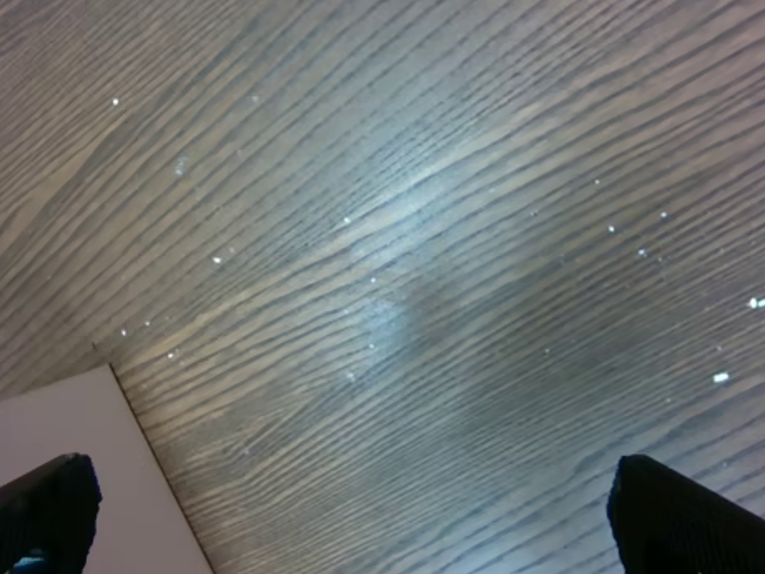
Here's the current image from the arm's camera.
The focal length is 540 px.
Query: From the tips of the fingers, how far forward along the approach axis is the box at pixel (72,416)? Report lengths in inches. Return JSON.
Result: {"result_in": 6.2}
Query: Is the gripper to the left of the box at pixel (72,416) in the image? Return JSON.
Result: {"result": false}
